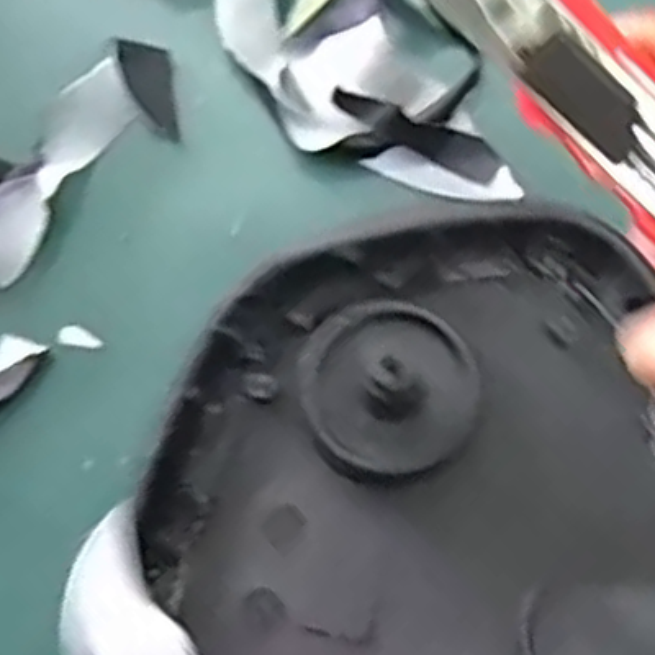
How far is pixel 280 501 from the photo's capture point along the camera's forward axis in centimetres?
25.6

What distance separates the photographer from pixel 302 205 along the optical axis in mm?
314

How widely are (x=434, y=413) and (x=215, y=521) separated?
0.059 metres

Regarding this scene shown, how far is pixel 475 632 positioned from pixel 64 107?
0.188 meters

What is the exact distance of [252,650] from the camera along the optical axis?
245 mm

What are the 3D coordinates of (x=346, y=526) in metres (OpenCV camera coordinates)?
(0.005, 0.047, 0.251)

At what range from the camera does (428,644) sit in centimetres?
23.8

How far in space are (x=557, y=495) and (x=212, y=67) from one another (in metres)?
0.168

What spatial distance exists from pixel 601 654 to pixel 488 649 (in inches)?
1.00

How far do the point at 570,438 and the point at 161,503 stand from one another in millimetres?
98

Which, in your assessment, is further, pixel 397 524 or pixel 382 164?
pixel 382 164

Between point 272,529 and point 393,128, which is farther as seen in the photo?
point 393,128

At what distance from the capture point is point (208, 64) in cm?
32.4

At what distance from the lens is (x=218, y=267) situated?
314 mm

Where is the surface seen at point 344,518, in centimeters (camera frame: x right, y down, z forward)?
(0.5, 4.5, 25.2)

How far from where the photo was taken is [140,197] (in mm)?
319

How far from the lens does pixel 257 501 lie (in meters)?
0.257

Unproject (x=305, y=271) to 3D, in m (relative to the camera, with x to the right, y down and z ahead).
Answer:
(-0.005, -0.014, 0.256)

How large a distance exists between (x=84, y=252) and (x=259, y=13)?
88mm

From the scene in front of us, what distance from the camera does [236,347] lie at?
0.846 feet
